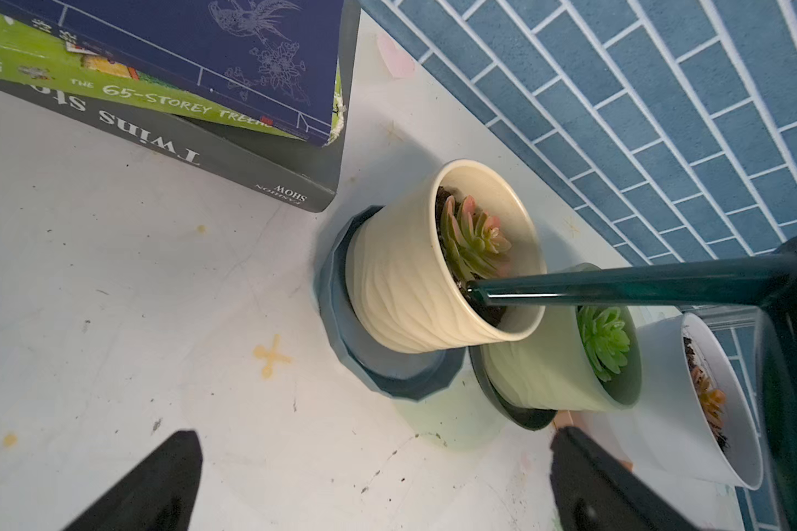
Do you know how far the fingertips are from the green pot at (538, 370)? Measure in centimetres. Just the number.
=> 22.0
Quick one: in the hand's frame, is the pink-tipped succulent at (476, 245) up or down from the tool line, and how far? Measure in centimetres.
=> 2.1 down
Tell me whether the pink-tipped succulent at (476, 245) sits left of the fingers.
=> no
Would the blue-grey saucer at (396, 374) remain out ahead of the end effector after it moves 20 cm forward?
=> no
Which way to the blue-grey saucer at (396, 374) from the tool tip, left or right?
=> right
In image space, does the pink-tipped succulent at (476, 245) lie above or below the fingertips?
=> above
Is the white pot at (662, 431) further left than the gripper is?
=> no
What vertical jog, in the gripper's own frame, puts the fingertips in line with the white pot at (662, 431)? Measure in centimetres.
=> 18.0 down
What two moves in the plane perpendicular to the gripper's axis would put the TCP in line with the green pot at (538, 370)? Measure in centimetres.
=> 12.1 right / 12.5 down
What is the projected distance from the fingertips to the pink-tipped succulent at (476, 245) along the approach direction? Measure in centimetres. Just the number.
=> 12.8
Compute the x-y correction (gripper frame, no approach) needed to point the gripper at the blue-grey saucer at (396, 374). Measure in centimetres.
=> 1.4 right / 11.9 down
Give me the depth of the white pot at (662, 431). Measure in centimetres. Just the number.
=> 29.1
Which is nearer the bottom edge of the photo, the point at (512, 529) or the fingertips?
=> the point at (512, 529)
